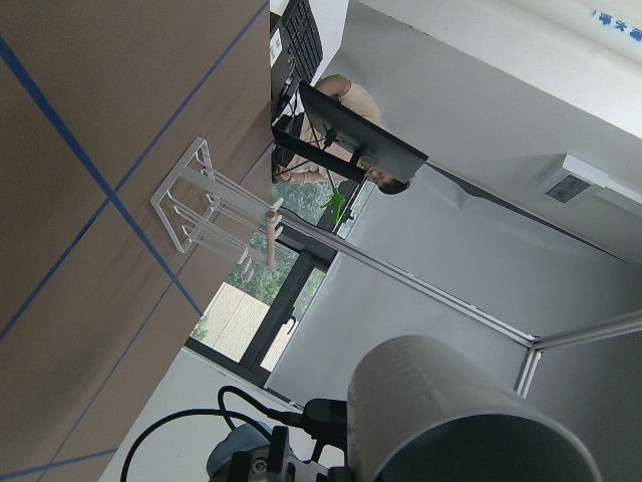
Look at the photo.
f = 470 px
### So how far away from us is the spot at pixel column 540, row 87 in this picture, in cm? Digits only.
215.8

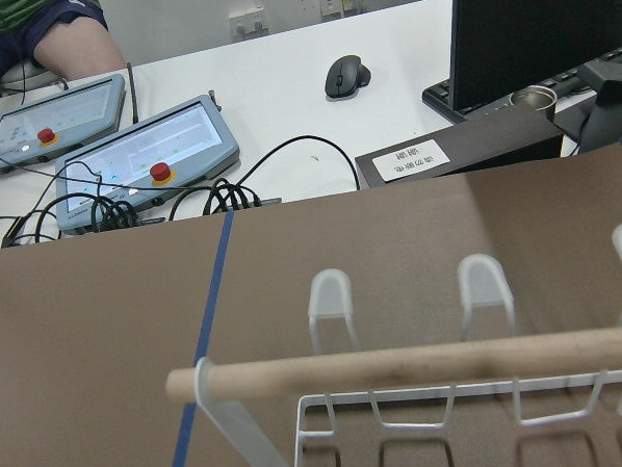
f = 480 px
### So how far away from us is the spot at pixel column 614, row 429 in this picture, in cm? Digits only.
29.9

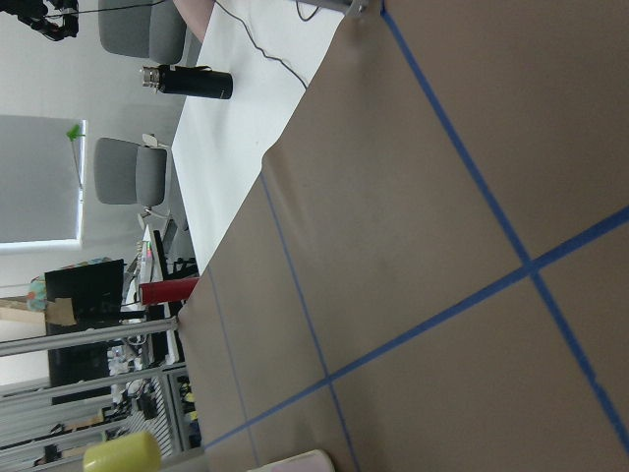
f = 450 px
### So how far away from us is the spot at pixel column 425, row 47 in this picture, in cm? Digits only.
48.9

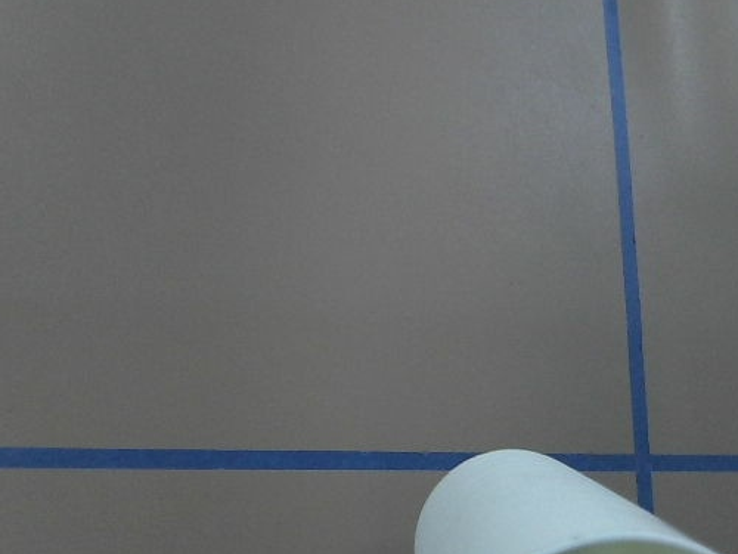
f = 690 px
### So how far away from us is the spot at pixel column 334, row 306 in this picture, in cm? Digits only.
38.8

